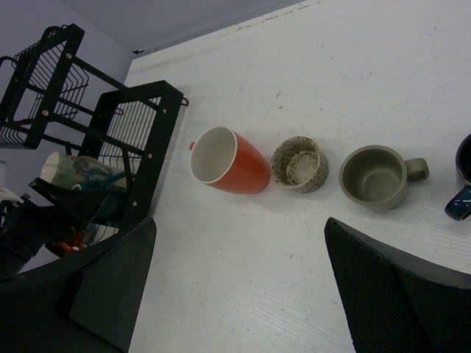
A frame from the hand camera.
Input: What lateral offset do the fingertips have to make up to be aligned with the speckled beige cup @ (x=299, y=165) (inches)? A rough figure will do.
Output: right 3 inches
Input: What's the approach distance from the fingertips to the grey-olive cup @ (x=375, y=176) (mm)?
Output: approximately 140 millimeters
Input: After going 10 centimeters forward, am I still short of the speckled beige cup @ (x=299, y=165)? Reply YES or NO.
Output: YES
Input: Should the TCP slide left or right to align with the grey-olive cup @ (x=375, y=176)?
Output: right
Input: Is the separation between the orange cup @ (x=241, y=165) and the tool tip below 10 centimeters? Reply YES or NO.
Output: NO
